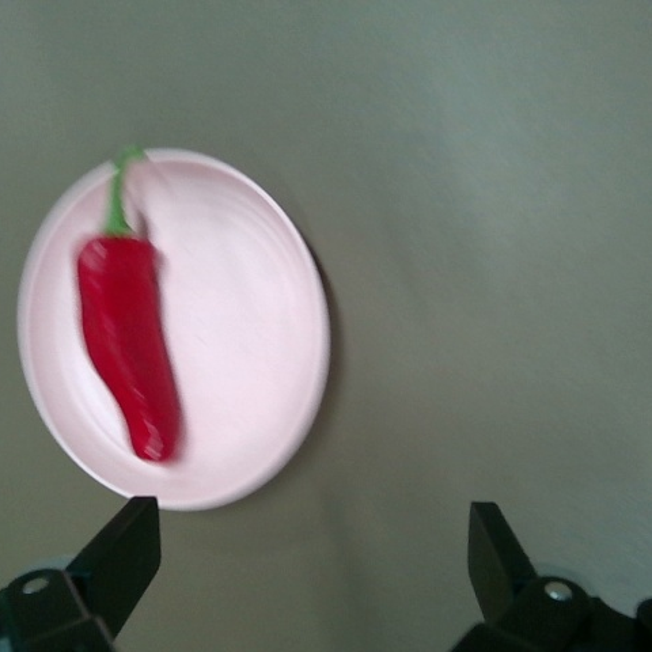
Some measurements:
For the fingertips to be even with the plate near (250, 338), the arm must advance 0.142 m.
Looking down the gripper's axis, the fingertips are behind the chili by 0.130 m.
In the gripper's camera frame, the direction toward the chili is up.
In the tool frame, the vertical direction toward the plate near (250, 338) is up.
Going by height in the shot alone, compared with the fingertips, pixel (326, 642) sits lower.
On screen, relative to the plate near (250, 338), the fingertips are lower.
